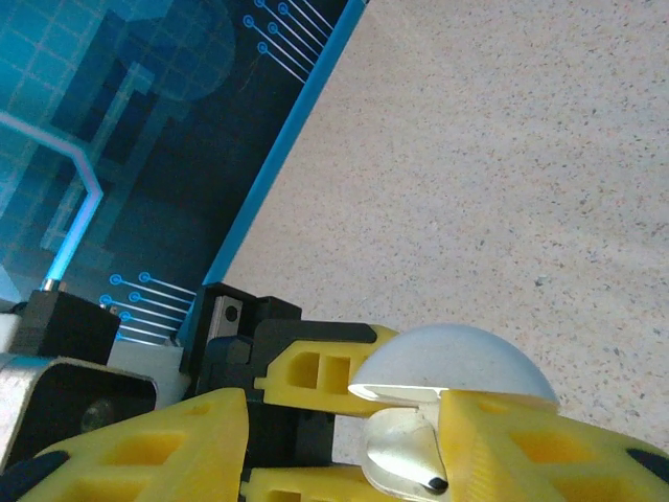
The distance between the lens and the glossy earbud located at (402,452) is ten centimetres.
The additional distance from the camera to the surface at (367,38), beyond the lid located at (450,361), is fifty-five centimetres.
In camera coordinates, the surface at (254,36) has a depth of sixty-seven centimetres.
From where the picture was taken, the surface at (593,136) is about thirty-three centimetres away.
